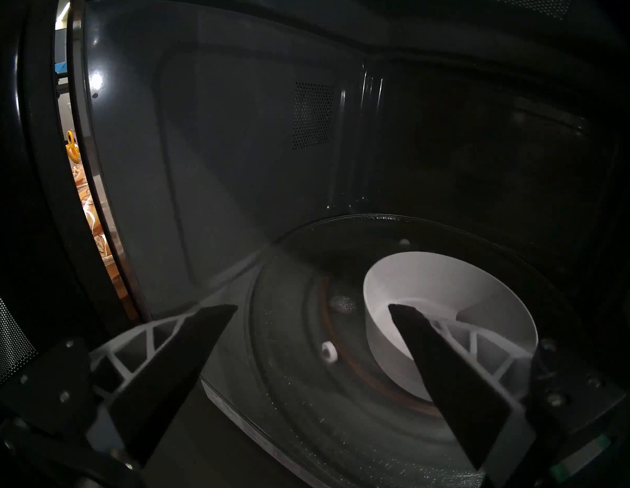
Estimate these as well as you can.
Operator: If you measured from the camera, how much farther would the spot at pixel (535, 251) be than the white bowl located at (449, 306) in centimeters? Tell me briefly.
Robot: About 9.1 cm further away.
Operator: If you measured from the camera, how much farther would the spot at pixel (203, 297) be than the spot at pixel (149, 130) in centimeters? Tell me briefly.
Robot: About 8.6 cm further away.
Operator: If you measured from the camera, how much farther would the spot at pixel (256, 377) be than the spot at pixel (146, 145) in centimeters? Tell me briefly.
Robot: About 2.5 cm further away.
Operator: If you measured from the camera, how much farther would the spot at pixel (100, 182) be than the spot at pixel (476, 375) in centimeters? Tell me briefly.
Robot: About 6.3 cm further away.
